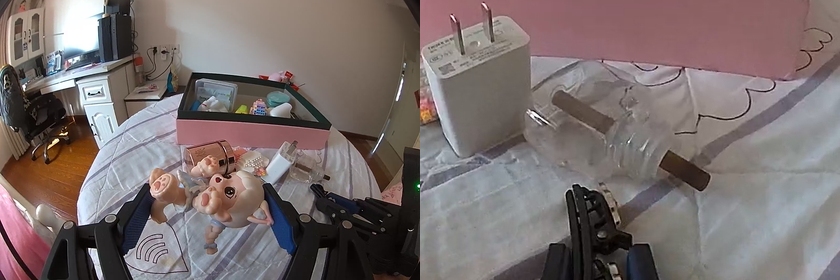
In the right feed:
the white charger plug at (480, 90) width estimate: 0.039m
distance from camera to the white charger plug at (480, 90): 0.142m
